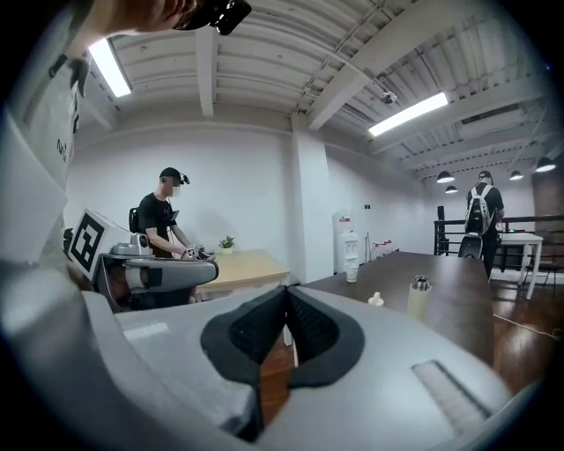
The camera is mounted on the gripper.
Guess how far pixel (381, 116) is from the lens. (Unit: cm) 167.9cm
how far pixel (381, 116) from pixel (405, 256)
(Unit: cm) 239.9cm
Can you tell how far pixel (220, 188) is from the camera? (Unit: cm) 156.2cm
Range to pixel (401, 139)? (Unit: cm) 185.5cm
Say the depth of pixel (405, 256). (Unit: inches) 35.3in
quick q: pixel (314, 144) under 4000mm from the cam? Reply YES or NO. YES
